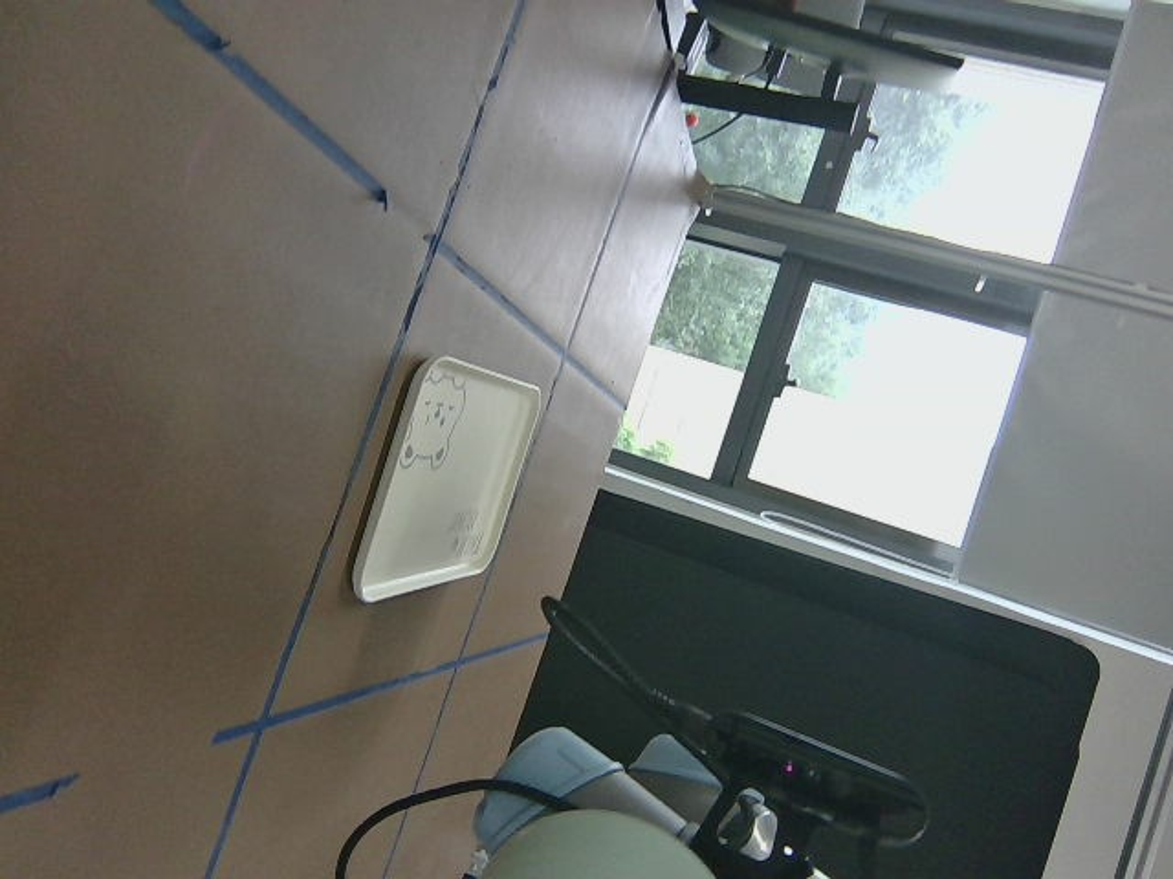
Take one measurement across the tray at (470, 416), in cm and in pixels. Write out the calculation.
Real span ≈ 22.7 cm
Edge pixels: (414, 590), (484, 370)
Span in the image = √((484 - 414)² + (590 - 370)²) = 231 px
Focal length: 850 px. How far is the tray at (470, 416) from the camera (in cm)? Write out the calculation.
Distance from the camera = focal length × real span / span in the image = 850 × 22.7 / 231 = 83.5 cm
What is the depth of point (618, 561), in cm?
221.7
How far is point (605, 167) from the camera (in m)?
0.994
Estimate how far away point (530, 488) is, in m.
1.095
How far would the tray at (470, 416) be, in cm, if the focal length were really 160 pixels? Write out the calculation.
Distance from the camera = focal length × real span / span in the image = 160 × 22.7 / 231 = 15.7 cm
